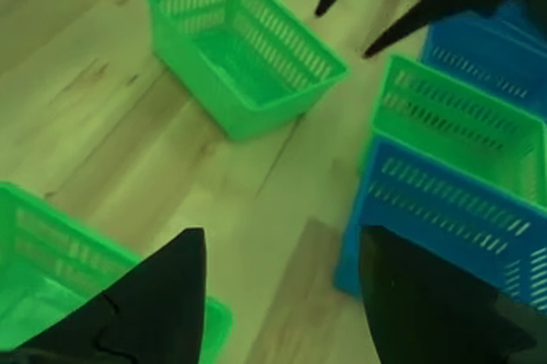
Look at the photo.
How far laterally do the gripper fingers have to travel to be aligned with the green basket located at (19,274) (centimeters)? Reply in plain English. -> Taken left-right from the claw, the green basket located at (19,274) is located 14.1 centimeters to the left.
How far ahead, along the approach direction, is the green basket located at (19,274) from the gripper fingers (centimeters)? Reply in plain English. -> Depth-wise, along the approach, the green basket located at (19,274) lies in front of the fingers by 17.8 centimeters.
